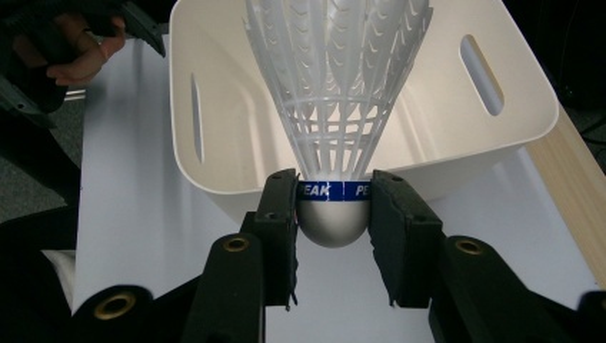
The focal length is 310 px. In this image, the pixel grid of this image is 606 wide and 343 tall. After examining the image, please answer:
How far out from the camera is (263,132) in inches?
14.11

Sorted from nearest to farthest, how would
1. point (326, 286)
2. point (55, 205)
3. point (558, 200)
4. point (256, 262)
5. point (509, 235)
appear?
point (256, 262), point (326, 286), point (509, 235), point (558, 200), point (55, 205)

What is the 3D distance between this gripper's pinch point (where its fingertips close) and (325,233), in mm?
23

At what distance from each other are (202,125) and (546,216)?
1.199 feet

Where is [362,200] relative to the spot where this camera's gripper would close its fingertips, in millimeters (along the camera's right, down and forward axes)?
(9, 2, -21)

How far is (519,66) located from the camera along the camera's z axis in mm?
236

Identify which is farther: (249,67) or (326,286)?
(249,67)

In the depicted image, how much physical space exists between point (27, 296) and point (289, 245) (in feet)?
1.452

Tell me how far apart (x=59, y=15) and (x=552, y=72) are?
1543 millimetres

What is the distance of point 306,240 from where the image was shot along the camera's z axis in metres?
0.319

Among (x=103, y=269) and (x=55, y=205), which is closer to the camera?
(x=103, y=269)

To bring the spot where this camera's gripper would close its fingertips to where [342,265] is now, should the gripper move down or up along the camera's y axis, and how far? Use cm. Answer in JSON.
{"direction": "down", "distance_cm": 8.7}

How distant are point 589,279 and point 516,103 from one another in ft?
0.689

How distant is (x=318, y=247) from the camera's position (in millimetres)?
316

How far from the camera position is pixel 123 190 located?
33.6 centimetres

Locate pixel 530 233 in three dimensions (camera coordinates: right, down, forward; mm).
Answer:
(240, 66, 324)

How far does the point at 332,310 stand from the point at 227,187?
15.3 centimetres

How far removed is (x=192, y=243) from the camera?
316 mm

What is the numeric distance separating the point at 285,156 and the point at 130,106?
20.0 cm

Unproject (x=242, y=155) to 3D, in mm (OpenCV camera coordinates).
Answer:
(-66, -18, 342)

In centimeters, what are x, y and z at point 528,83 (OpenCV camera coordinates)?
(16.9, -6.6, 23.1)

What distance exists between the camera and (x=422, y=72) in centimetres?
35.4

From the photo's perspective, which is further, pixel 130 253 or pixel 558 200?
pixel 558 200

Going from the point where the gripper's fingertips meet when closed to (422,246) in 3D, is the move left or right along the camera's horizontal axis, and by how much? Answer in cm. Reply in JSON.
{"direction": "right", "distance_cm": 1.9}

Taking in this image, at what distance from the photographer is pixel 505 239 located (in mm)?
321

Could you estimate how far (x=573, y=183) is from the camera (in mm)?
373

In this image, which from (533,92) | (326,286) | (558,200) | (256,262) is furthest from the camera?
(558,200)
